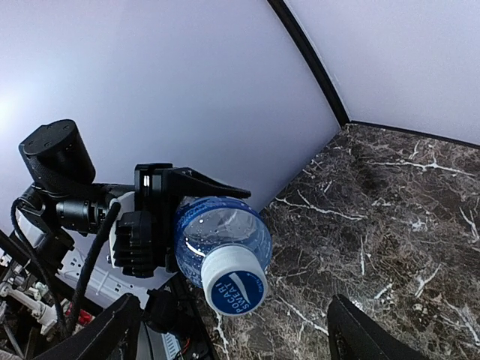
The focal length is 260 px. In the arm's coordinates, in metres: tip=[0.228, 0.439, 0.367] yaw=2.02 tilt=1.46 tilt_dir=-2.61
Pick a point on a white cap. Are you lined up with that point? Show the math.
White cap: at (234, 280)
Where the gripper would land if lowered vertically: below the image
Error right in the image ≈ -0.001 m
Error up in the image ≈ 0.016 m
Image right, in the arm's axes = (cos(yaw), sin(yaw)) = (cos(2.02), sin(2.02)) = (-0.434, 0.901)
Image up, in the arm's axes = (-sin(yaw), cos(yaw)) = (-0.901, -0.434)
Move = error right × image right + error up × image up = -0.001 × (-0.434, 0.901) + 0.016 × (-0.901, -0.434) = (-0.014, -0.008) m
New position = tip + move = (0.228, 0.439) + (-0.014, -0.008) = (0.214, 0.431) m
Length of the move = √((-0.014)² + (-0.008)²) = 0.016 m
Lined up (within 0.02 m)? 0.016 < 0.02, so yes
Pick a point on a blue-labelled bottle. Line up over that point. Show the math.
Blue-labelled bottle: at (222, 236)
Where the gripper would land if lowered vertically: below the image
Error right in the image ≈ -0.015 m
Error up in the image ≈ 0.057 m
Image right, in the arm's axes = (cos(yaw), sin(yaw)) = (cos(2.02), sin(2.02)) = (-0.434, 0.901)
Image up, in the arm's axes = (-sin(yaw), cos(yaw)) = (-0.901, -0.434)
Move = error right × image right + error up × image up = -0.015 × (-0.434, 0.901) + 0.057 × (-0.901, -0.434) = (-0.045, -0.038) m
New position = tip + move = (0.228, 0.439) + (-0.045, -0.038) = (0.183, 0.401) m
Length of the move = √((-0.045)² + (-0.038)²) = 0.059 m
Already lined up (within 0.02 m)? 0.059 ≥ 0.02, so no
